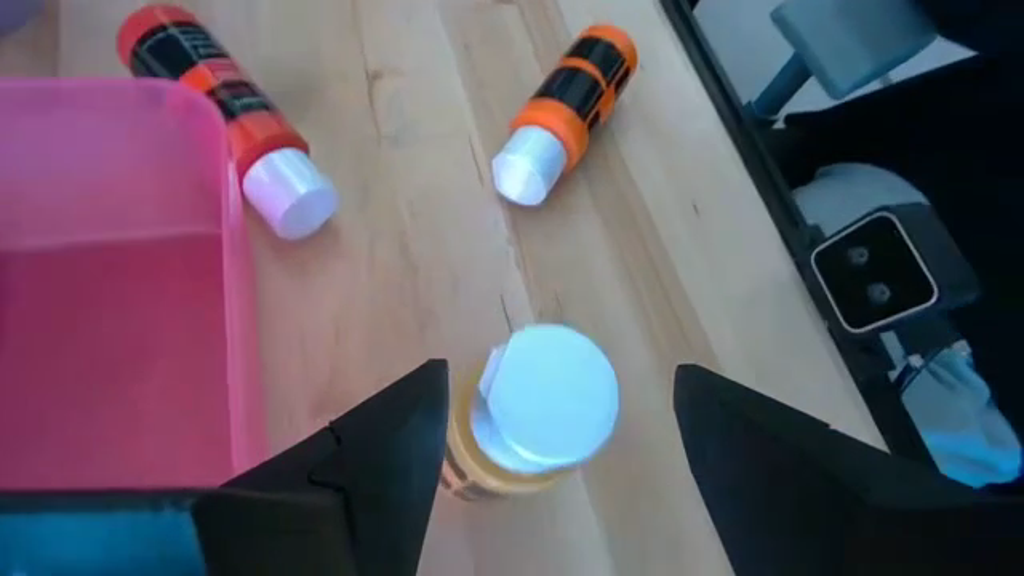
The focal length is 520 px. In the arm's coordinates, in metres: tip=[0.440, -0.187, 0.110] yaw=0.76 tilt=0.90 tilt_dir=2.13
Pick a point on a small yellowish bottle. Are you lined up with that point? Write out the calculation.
Small yellowish bottle: at (532, 423)
Going straight down, the gripper lands at: (564, 383)
Offset right in the image ≈ -0.010 m
Offset up in the image ≈ -0.012 m
Image right, in the arm's axes = (cos(yaw), sin(yaw)) = (cos(0.76), sin(0.76)) = (0.725, 0.689)
Image up, in the arm's axes = (-sin(yaw), cos(yaw)) = (-0.689, 0.725)
Move = offset right * image right + offset up * image up = -0.010 * (0.725, 0.689) + (-0.012) * (-0.689, 0.725) = (0.001, -0.016) m
New position = tip + move = (0.440, -0.187) + (0.001, -0.016) = (0.441, -0.203) m
Distance to move = sqrt(0.001^2 + (-0.016)^2) = 0.016 m
Lined up (within 0.02 m)? 0.016 < 0.02, so yes
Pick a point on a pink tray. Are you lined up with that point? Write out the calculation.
Pink tray: at (133, 392)
Going straight down, the gripper lands at: (564, 383)
Offset right in the image ≈ -0.118 m
Offset up in the image ≈ 0.018 m
Image right, in the arm's axes = (cos(yaw), sin(yaw)) = (cos(0.76), sin(0.76)) = (0.725, 0.689)
Image up, in the arm's axes = (-sin(yaw), cos(yaw)) = (-0.689, 0.725)
Move = offset right * image right + offset up * image up = -0.118 * (0.725, 0.689) + 0.018 * (-0.689, 0.725) = (-0.098, -0.068) m
New position = tip + move = (0.440, -0.187) + (-0.098, -0.068) = (0.342, -0.255) m
Distance to move = sqrt((-0.098)^2 + (-0.068)^2) = 0.119 m
Lined up (within 0.02 m)? 0.119 >= 0.02, so no
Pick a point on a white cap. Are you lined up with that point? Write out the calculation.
White cap: at (290, 192)
Going straight down, the gripper lands at: (564, 383)
Offset right in the image ≈ -0.078 m
Offset up in the image ≈ 0.083 m
Image right, in the arm's axes = (cos(yaw), sin(yaw)) = (cos(0.76), sin(0.76)) = (0.725, 0.689)
Image up, in the arm's axes = (-sin(yaw), cos(yaw)) = (-0.689, 0.725)
Move = offset right * image right + offset up * image up = -0.078 * (0.725, 0.689) + 0.083 * (-0.689, 0.725) = (-0.114, 0.006) m
New position = tip + move = (0.440, -0.187) + (-0.114, 0.006) = (0.326, -0.181) m
Distance to move = sqrt((-0.114)^2 + 0.006^2) = 0.114 m
Lined up (within 0.02 m)? 0.114 >= 0.02, so no
